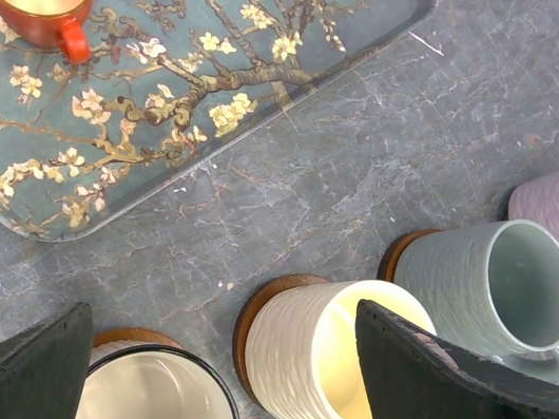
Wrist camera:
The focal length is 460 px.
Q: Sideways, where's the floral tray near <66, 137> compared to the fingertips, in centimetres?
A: Left by 10.6 centimetres.
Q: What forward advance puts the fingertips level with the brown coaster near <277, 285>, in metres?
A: Roughly 0.117 metres.
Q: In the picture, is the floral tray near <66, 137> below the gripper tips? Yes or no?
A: No.
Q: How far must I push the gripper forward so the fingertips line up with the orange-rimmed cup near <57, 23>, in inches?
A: Roughly 7.6 inches.
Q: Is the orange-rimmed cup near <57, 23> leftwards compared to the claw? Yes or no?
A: Yes.
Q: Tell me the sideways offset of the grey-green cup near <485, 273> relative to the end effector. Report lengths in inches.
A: Right by 6.7 inches.
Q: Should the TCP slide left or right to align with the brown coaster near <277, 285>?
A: Right.
